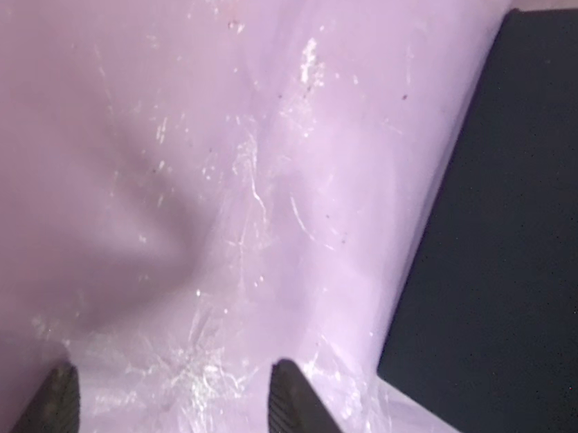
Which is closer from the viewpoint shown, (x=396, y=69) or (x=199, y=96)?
(x=199, y=96)

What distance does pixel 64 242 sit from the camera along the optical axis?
88 mm

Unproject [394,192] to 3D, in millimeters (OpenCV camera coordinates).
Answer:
(31, -8, 160)

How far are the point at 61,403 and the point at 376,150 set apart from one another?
4.16 inches

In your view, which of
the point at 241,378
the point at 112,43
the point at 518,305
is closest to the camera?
the point at 112,43

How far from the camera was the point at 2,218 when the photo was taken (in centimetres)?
7.8

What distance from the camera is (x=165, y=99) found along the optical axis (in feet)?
0.311

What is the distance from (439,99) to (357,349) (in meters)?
0.080

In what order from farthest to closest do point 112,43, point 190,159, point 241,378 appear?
point 241,378 → point 190,159 → point 112,43

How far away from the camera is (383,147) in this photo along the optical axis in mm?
150

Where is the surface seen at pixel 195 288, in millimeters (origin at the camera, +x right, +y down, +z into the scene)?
(-23, 16, 115)

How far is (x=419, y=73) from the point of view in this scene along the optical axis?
153mm

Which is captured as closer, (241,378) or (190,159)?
(190,159)

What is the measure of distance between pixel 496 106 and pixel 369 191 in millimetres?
54

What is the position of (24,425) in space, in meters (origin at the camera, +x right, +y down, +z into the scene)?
(-0.043, 0.032, 0.075)

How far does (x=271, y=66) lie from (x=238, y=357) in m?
0.071

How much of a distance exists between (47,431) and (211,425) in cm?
6.1

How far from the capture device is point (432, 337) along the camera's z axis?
167mm

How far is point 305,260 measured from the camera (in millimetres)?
139

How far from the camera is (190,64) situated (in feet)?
0.316

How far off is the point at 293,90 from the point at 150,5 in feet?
0.146

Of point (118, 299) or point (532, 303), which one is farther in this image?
point (532, 303)

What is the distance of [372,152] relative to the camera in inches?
5.80
